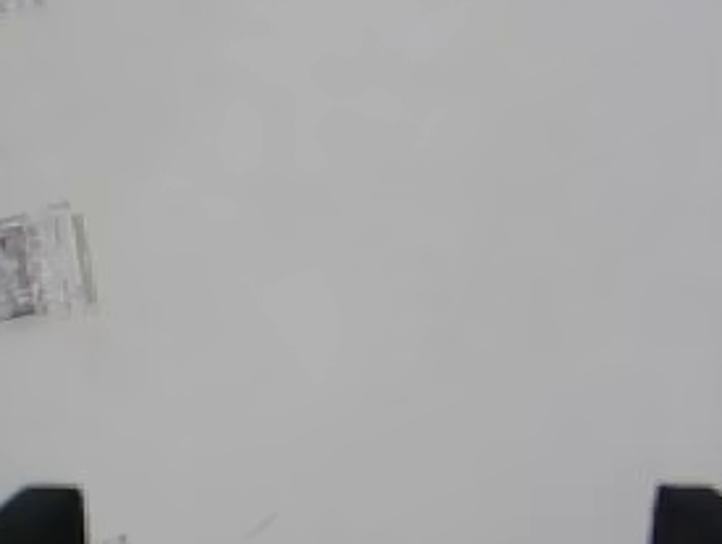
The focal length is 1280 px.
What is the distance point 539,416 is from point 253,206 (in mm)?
121

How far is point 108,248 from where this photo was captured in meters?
0.415

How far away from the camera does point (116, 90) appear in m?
0.460

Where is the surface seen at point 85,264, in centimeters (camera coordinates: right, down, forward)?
(-8.8, -0.2, 41.2)

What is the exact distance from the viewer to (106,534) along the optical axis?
35.1 centimetres

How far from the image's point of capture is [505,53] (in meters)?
0.460

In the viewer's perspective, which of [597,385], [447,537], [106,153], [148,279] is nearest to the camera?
[447,537]

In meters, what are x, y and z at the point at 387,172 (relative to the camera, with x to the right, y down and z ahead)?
(0.009, -0.033, 0.428)

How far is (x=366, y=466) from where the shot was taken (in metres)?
0.360

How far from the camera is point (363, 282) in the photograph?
1.315 feet

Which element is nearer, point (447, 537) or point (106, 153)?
point (447, 537)

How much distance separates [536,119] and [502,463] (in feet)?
0.443

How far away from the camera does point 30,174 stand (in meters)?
0.437

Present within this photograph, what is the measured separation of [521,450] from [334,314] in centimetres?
7.3

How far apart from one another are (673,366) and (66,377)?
0.180 metres

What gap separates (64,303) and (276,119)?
100mm

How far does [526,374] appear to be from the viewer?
1.234 ft

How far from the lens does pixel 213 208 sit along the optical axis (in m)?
0.423

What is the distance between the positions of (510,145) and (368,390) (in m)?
0.107

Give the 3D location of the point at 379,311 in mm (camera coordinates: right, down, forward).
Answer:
(6, 12, 393)

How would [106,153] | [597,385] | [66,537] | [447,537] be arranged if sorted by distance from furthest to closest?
[106,153], [597,385], [447,537], [66,537]

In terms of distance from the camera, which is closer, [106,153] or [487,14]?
[106,153]

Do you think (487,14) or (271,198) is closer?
(271,198)
